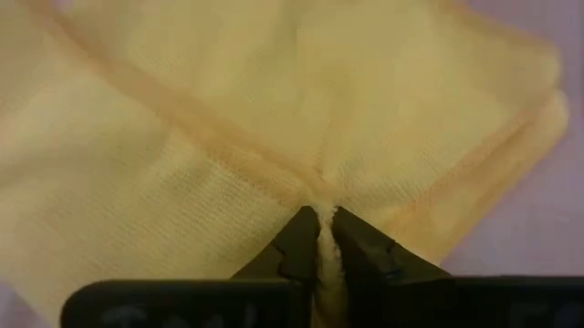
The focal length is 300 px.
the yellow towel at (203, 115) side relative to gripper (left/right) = Left
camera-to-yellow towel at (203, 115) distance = 12.0 centimetres
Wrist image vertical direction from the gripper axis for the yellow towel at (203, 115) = Up
